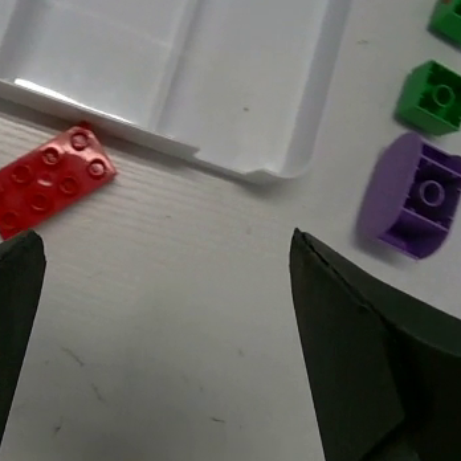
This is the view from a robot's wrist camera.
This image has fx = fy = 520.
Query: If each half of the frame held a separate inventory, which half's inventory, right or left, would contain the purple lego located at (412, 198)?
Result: right
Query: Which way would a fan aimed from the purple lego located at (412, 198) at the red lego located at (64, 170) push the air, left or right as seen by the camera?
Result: left
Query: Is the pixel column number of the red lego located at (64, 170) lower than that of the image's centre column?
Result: yes
